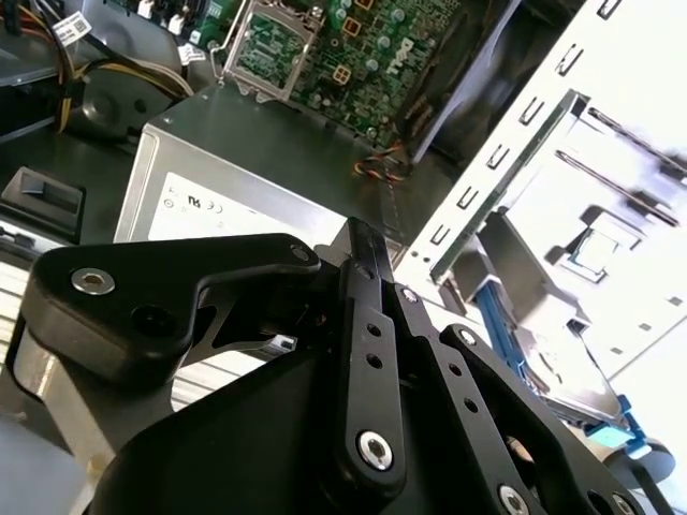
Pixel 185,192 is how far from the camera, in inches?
8.4 in
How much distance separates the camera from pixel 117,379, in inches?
2.6 in
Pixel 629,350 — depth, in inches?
18.7 in
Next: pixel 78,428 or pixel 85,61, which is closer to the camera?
Pixel 78,428
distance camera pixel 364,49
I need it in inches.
12.0 in
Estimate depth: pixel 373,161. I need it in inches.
11.7 in
